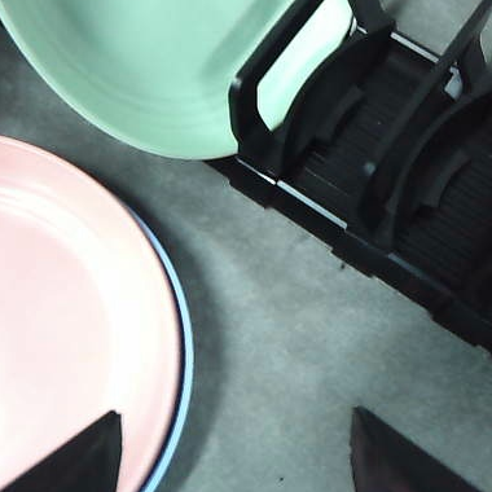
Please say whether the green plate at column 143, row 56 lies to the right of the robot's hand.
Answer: No.
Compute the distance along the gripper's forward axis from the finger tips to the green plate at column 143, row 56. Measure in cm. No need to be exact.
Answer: 17 centimetres.
